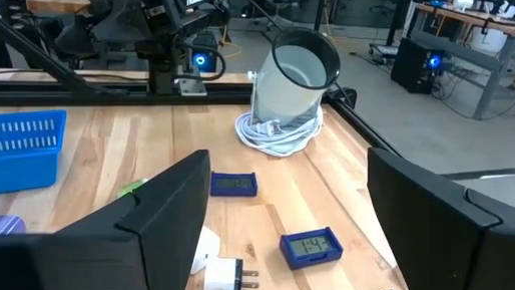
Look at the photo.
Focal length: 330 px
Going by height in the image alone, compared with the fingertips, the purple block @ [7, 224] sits lower.
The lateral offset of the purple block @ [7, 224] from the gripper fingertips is 26.2cm left.
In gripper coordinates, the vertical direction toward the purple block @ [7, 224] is down.
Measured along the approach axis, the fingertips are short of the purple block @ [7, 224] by 16.1cm.
